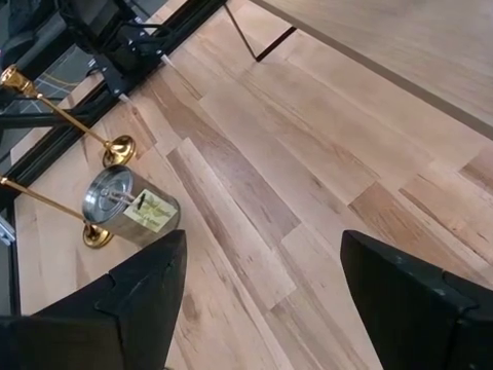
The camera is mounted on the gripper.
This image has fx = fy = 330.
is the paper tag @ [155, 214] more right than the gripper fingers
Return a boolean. false
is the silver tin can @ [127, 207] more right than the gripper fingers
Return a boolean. false
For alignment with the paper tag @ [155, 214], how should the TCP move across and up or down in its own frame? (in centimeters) left 10.5 centimeters, then down 10.7 centimeters
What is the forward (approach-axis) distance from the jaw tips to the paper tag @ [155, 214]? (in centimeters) about 24.5 centimeters
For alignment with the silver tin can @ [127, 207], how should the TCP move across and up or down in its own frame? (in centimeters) left 13.1 centimeters, then down 9.2 centimeters
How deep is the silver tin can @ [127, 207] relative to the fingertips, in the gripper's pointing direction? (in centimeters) about 23.1 centimeters
